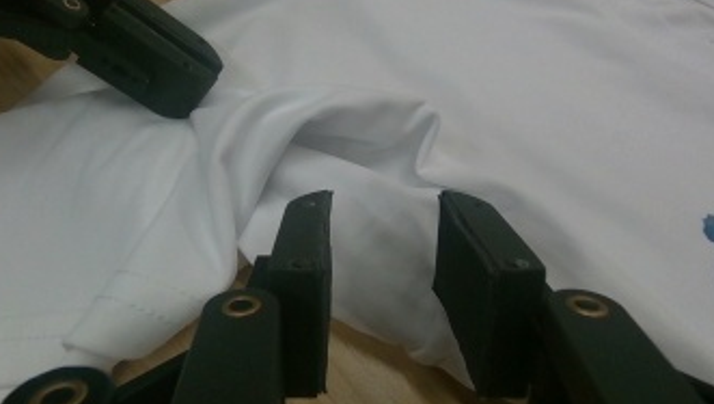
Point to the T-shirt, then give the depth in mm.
(538, 72), 183 millimeters
